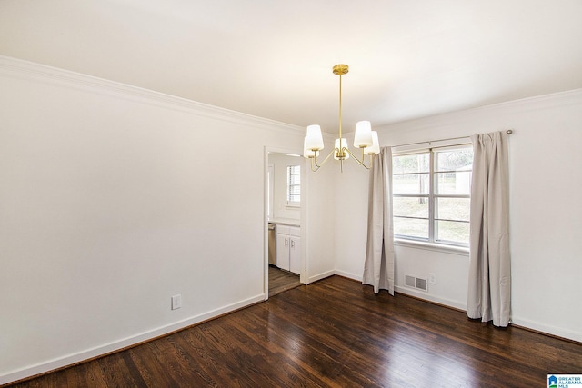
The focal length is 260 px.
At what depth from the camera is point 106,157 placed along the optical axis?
7.96 feet

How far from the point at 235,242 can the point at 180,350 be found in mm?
1269

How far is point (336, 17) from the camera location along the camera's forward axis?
151cm

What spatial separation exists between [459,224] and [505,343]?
1.38 metres

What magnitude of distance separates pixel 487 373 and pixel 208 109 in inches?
144

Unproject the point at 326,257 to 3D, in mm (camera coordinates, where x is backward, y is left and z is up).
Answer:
(-4590, -625, -1107)

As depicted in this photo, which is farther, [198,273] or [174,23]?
[198,273]

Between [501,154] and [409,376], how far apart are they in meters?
2.55

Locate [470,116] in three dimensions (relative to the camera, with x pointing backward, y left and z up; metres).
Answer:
(-3.23, -2.20, 0.95)

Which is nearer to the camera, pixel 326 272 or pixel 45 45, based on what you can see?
pixel 45 45

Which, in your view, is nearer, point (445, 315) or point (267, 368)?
point (267, 368)

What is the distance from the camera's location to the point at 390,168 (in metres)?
3.92

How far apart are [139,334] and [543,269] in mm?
4217

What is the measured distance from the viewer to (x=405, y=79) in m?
2.33

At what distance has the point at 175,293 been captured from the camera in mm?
2844

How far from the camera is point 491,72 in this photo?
7.25 ft

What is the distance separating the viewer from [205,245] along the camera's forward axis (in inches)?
121

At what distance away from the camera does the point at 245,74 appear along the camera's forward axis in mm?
2238

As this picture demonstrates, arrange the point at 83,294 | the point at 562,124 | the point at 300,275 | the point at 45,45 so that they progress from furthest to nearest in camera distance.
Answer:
the point at 300,275, the point at 562,124, the point at 83,294, the point at 45,45

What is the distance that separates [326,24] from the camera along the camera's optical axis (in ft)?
5.15

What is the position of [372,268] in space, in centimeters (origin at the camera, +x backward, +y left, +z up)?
(-411, -127, -116)

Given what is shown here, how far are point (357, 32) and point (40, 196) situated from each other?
270 cm

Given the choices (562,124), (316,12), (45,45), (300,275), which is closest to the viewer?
(316,12)
